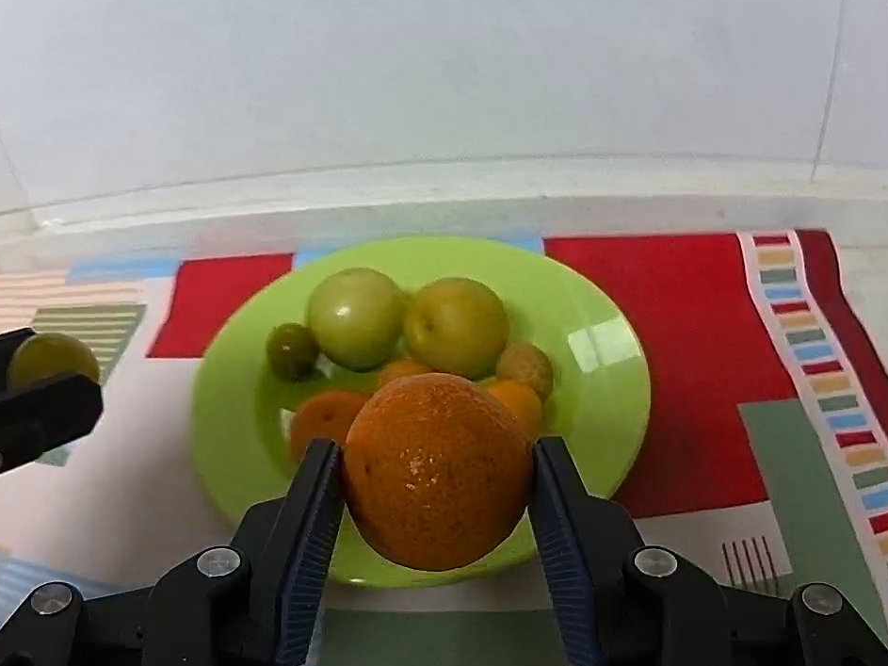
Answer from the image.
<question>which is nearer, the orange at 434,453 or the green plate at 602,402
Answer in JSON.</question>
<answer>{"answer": "orange"}</answer>
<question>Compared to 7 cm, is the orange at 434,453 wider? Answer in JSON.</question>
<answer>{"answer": false}</answer>
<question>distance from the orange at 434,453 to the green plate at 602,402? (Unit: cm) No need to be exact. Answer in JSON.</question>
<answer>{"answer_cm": 17}</answer>
